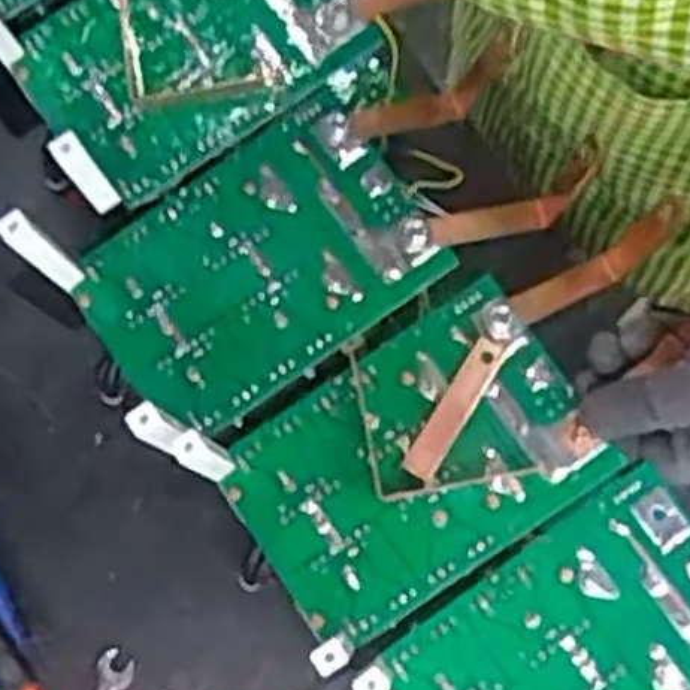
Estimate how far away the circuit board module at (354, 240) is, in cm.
55.2
